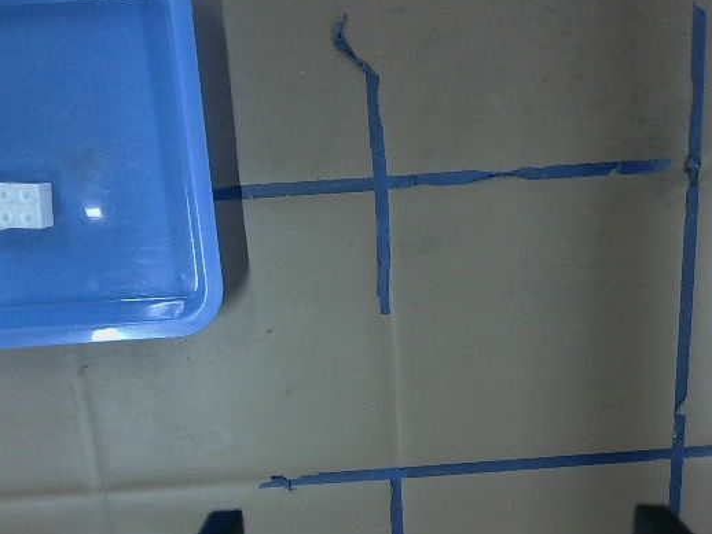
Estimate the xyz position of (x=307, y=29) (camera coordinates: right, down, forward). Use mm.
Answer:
(-34, -169, 464)

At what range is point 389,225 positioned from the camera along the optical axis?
49.0 centimetres

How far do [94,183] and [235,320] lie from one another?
145mm

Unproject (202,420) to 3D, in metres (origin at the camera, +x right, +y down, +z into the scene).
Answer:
(-0.124, 0.125, 0.523)

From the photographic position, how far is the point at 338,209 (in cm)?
48.8

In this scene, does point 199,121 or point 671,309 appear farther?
point 671,309

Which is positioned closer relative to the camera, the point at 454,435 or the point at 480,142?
the point at 480,142

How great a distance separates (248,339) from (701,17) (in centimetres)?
41.6

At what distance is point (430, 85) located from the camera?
18.50 inches

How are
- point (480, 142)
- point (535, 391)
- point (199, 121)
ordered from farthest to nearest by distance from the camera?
point (535, 391)
point (480, 142)
point (199, 121)

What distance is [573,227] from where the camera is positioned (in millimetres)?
488

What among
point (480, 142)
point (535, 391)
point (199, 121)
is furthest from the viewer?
point (535, 391)

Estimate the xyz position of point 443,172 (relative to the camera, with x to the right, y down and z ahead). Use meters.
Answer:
(0.066, -0.071, 0.481)

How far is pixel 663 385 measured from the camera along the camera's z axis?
51.1cm

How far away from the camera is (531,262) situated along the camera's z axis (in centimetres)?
49.4

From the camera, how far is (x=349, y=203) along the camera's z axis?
48.7 cm

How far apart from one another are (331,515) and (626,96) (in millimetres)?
409

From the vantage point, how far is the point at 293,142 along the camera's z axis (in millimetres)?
479

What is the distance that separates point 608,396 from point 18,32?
0.52 metres

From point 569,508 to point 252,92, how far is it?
42.6 centimetres

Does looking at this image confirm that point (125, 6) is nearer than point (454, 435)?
Yes

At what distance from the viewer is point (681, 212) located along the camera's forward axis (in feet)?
1.59

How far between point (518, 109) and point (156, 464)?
0.40 metres
